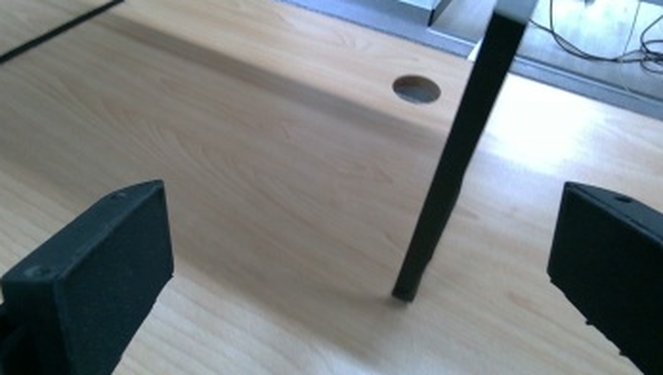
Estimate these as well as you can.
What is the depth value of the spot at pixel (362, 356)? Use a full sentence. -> The spot at pixel (362, 356) sits 0.252 meters from the camera.
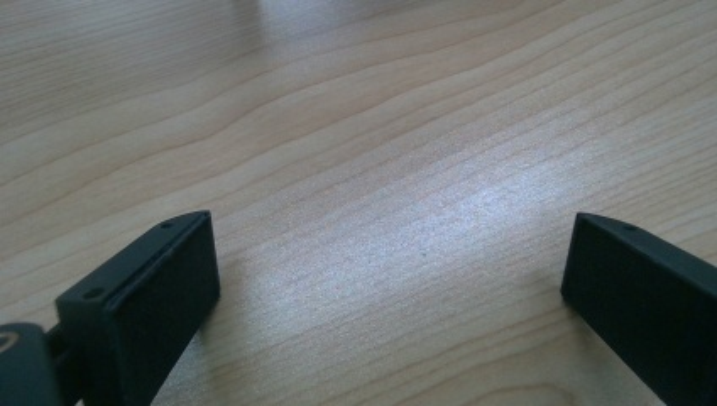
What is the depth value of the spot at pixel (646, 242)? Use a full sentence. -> The spot at pixel (646, 242) sits 0.068 meters from the camera.
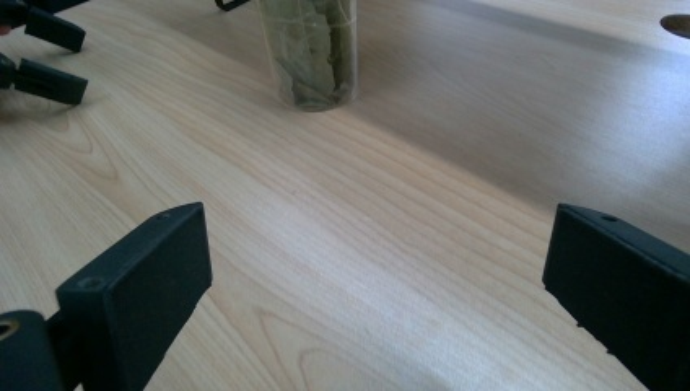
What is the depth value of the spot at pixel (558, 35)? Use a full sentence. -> The spot at pixel (558, 35) sits 0.315 meters from the camera.
